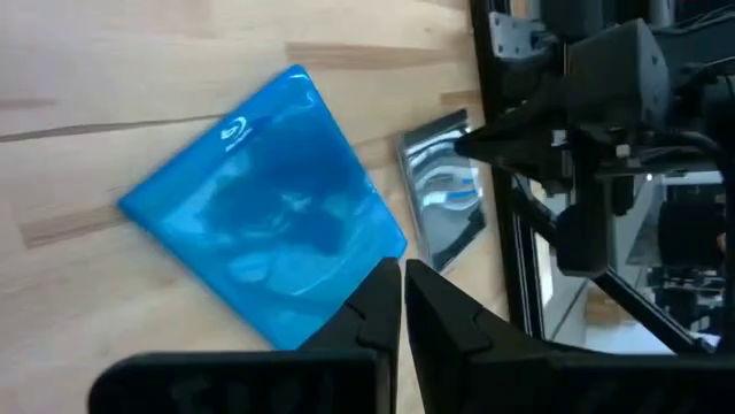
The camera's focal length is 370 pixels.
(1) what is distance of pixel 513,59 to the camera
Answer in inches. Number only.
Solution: 18.0
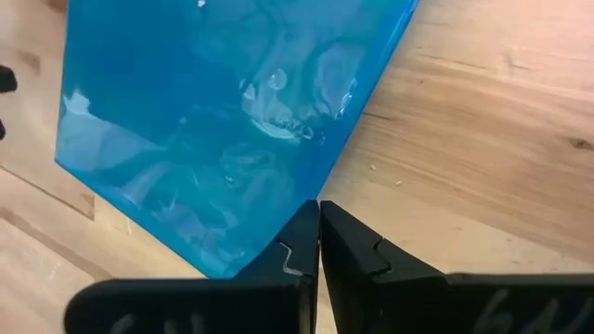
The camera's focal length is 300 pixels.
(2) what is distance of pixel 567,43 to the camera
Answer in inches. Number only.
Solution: 3.2
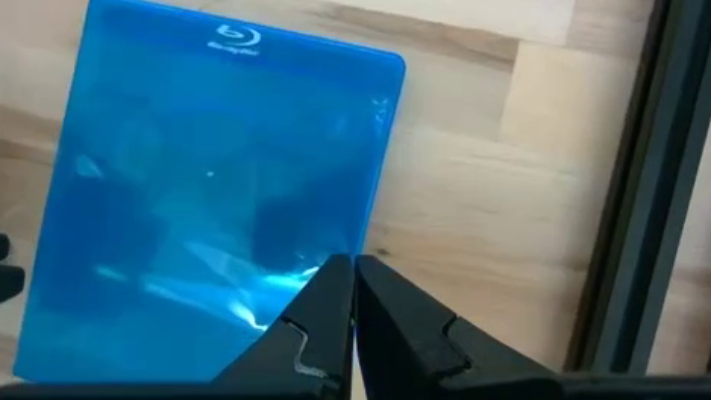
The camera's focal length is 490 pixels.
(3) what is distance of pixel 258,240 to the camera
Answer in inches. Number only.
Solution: 8.0
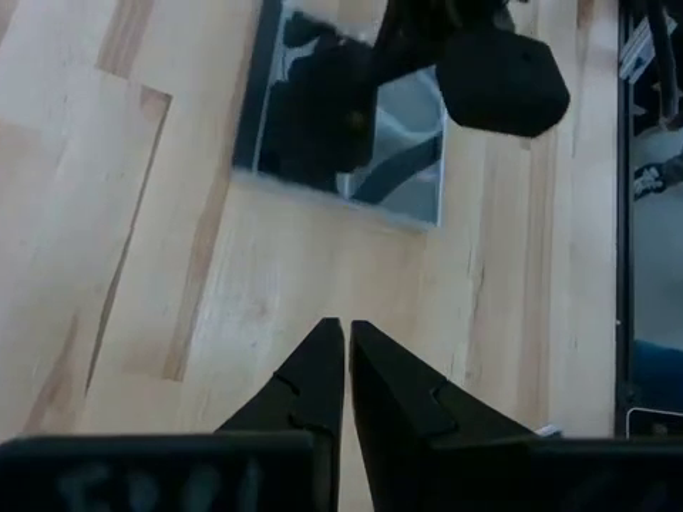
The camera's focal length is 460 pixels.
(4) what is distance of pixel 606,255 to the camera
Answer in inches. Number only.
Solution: 15.3
